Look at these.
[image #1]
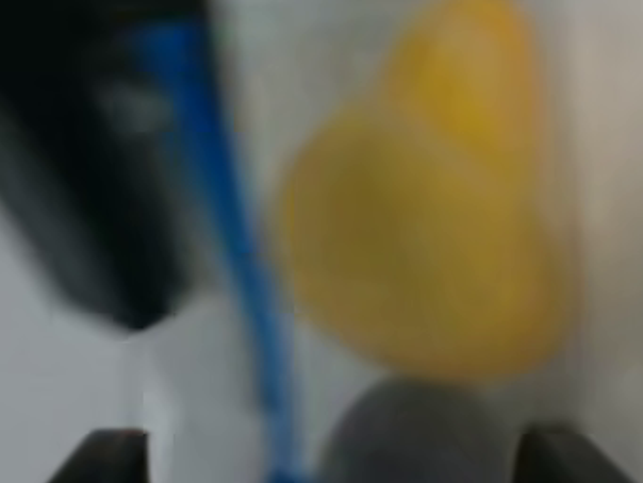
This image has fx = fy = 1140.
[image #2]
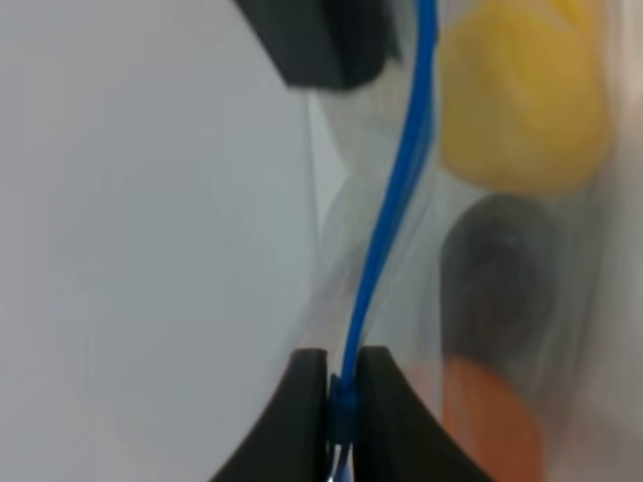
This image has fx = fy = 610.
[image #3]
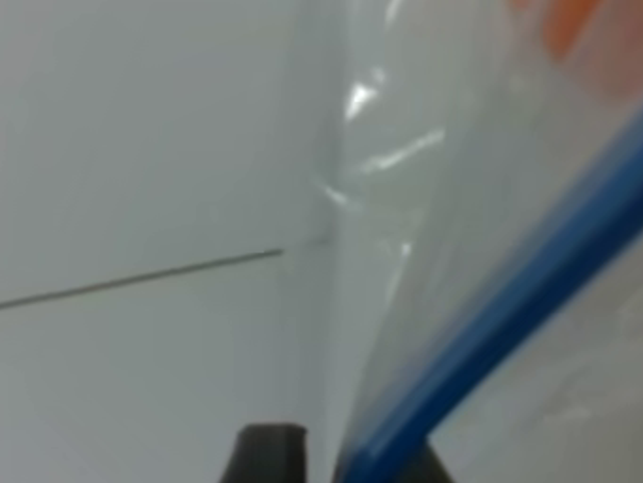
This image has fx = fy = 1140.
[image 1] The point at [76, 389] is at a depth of 15.4 in.
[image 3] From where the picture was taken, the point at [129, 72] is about 14.0 in away.
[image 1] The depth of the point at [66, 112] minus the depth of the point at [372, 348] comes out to -6.7 in.
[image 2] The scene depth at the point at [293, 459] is 3.3 in.
